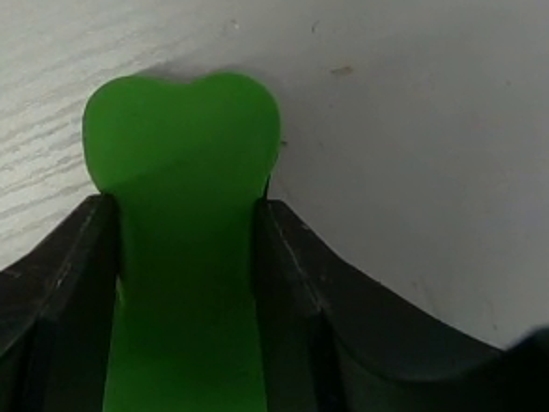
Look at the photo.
Input: Looking at this photo, is the spot at pixel x=223, y=135 or the spot at pixel x=492, y=293 farther from where the picture was taken?
[A] the spot at pixel x=223, y=135
[B] the spot at pixel x=492, y=293
Output: B
Input: At what distance from the camera does the green eraser @ x=178, y=157 appear?
[A] 14.1 cm
[B] 9.0 cm
Output: A
Input: If you stretched a string from the spot at pixel x=223, y=135 straight to the green eraser @ x=178, y=157, how long would it be?
Output: 1.0 cm
Input: Can you tell how far the spot at pixel x=47, y=105 is from the camera?
[A] 15.5 cm
[B] 7.8 cm
Output: A
Input: I'd like to know which is nearer the camera: the spot at pixel x=14, y=129 or the spot at pixel x=77, y=347.
[A] the spot at pixel x=77, y=347
[B] the spot at pixel x=14, y=129
Output: A
Input: From where this photo was taken, how far away is the spot at pixel x=450, y=36?
[A] 15.5 cm
[B] 30.1 cm
Output: A
Input: From where this photo was taken, how far away is the spot at pixel x=243, y=110?
[A] 7.5 cm
[B] 14.2 cm
Output: B
